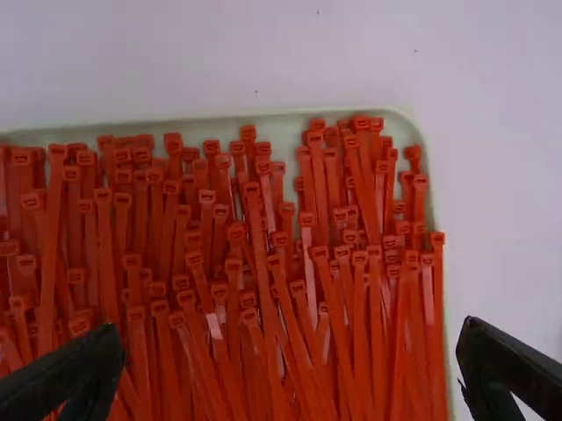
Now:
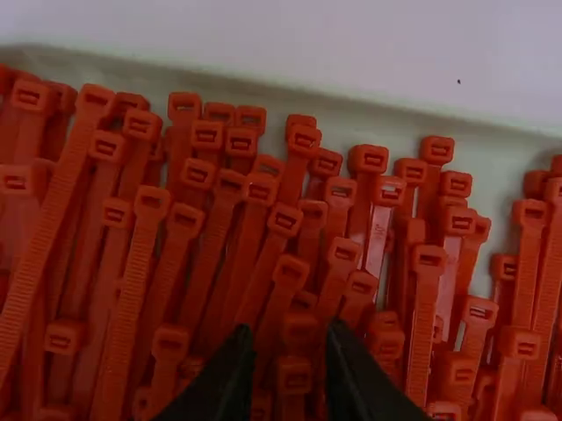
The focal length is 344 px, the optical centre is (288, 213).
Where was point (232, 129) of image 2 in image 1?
[135, 149]
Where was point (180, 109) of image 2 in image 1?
[104, 145]
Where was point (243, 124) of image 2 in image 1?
[140, 145]
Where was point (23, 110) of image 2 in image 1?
[20, 166]
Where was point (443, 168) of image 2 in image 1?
[255, 142]
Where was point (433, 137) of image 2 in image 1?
[243, 127]
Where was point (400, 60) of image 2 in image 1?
[220, 87]
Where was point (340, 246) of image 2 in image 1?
[203, 194]
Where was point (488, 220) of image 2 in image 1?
[282, 162]
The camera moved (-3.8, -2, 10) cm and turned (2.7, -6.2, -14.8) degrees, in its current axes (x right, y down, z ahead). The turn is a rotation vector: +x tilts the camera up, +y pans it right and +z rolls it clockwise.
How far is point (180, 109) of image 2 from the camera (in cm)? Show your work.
In image 1: (104, 145)
Lens distortion: small
Corrected for the turn = (104, 145) rotated by (-2.7, 6.2, 14.8) degrees = (170, 127)
Parallax in y = 127 - 109 = 18 px
Pixels from centre = 127 - 213 = -86 px
Depth = (focal length * move down - pixels from centre * move ahead) / parallax = (344 * (-2) - (-86) * 10) / 18 = (-688 - (-860)) / 18 = 172 / 18 = 9.6 cm
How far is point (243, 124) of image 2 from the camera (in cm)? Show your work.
In image 1: (140, 145)
Lens distortion: small
Corrected for the turn = (140, 145) rotated by (-2.7, 6.2, 14.8) degrees = (202, 135)
Parallax in x = 202 - 243 = -41 px
Pixels from centre = 202 - 288 = -86 px
Depth = (focal length * move right - pixels from centre * move ahead) / parallax = (344 * (-3.8) - (-86) * 10) / (-41) = (-1307.2 - (-860)) / (-41) = -447.2 / (-41) = 10.9 cm
